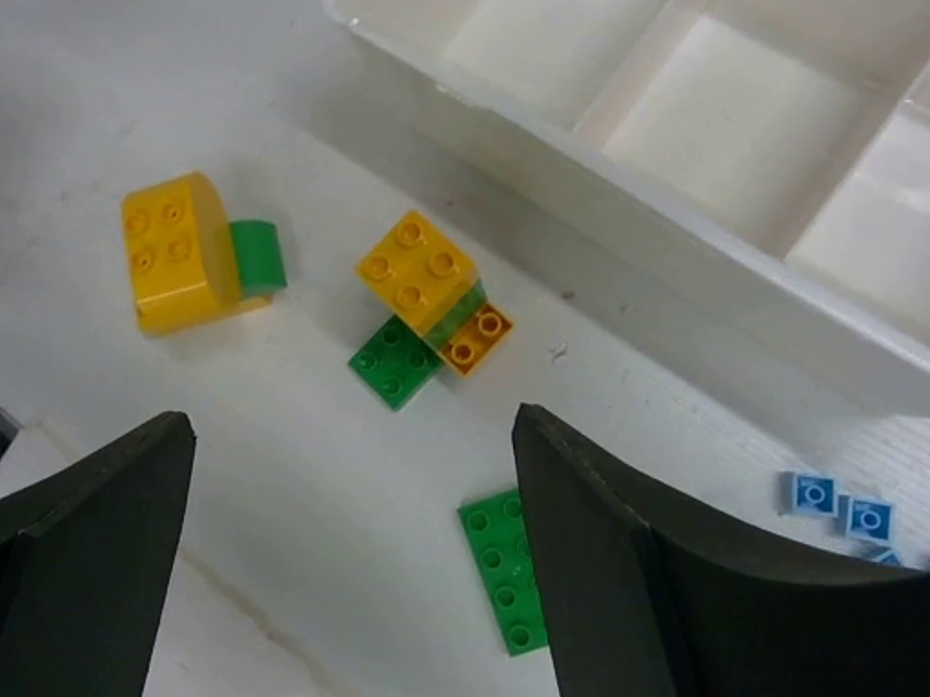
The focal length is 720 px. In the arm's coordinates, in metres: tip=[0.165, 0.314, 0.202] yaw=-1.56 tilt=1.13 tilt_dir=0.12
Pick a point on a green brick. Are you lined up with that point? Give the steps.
Green brick: at (492, 525)
Going straight down, the gripper lands at: (459, 467)
Error right in the image ≈ 0.014 m
Error up in the image ≈ -0.025 m
Image right, in the arm's axes = (cos(yaw), sin(yaw)) = (cos(-1.56), sin(-1.56)) = (0.011, -1.000)
Image up, in the arm's axes = (-sin(yaw), cos(yaw)) = (1.000, 0.011)
Move = error right × image right + error up × image up = 0.014 × (0.011, -1.000) + (-0.025) × (1.000, 0.011) = (-0.025, -0.014) m
New position = tip + move = (0.165, 0.314) + (-0.025, -0.014) = (0.140, 0.300) m
Distance to move = √((-0.025)² + (-0.014)²) = 0.029 m
Lined up (within 0.02 m)? 0.029 ≥ 0.02, so no
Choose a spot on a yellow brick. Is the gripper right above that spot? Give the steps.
Yellow brick: at (415, 270)
Going straight down, the gripper lands at: (459, 467)
Error right in the image ≈ -0.002 m
Error up in the image ≈ 0.063 m
Image right, in the arm's axes = (cos(yaw), sin(yaw)) = (cos(-1.56), sin(-1.56)) = (0.011, -1.000)
Image up, in the arm's axes = (-sin(yaw), cos(yaw)) = (1.000, 0.011)
Move = error right × image right + error up × image up = -0.002 × (0.011, -1.000) + 0.063 × (1.000, 0.011) = (0.063, 0.003) m
New position = tip + move = (0.165, 0.314) + (0.063, 0.003) = (0.228, 0.317) m
Distance to move = √(0.063² + 0.003²) = 0.063 m
Lined up (within 0.02 m)? 0.063 ≥ 0.02, so no
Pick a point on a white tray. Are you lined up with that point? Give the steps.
White tray: at (723, 62)
Going straight down, the gripper lands at: (459, 467)
Error right in the image ≈ 0.127 m
Error up in the image ≈ 0.174 m
Image right, in the arm's axes = (cos(yaw), sin(yaw)) = (cos(-1.56), sin(-1.56)) = (0.011, -1.000)
Image up, in the arm's axes = (-sin(yaw), cos(yaw)) = (1.000, 0.011)
Move = error right × image right + error up × image up = 0.127 × (0.011, -1.000) + 0.174 × (1.000, 0.011) = (0.175, -0.125) m
New position = tip + move = (0.165, 0.314) + (0.175, -0.125) = (0.340, 0.189) m
Distance to move = √(0.175² + (-0.125)²) = 0.215 m
Lined up (within 0.02 m)? 0.215 ≥ 0.02, so no
